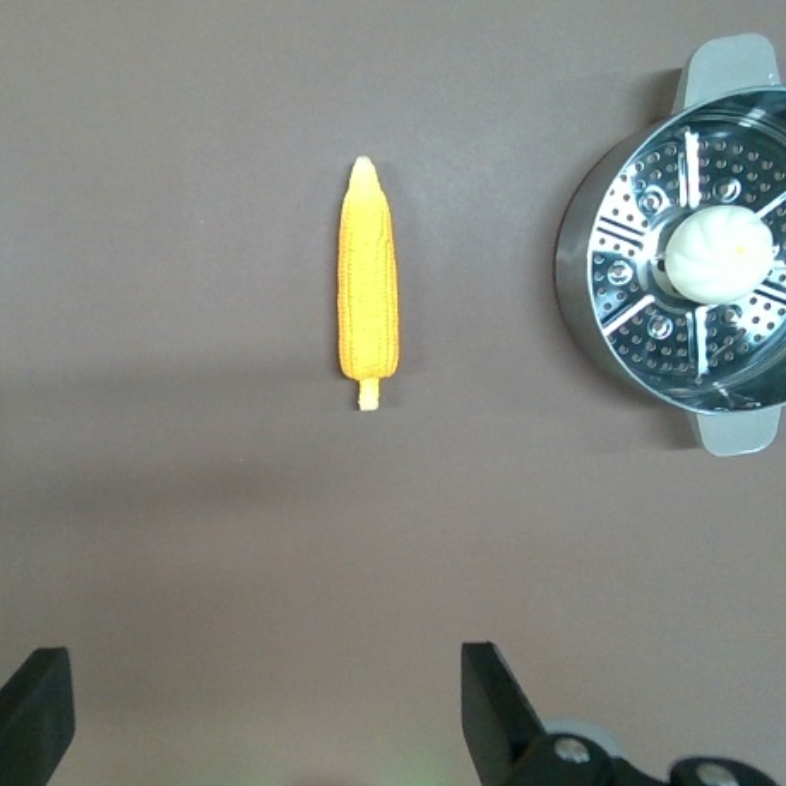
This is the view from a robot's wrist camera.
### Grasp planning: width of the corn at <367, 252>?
Just about 4.7 centimeters.

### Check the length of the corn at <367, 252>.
Probably 20.7 centimeters.

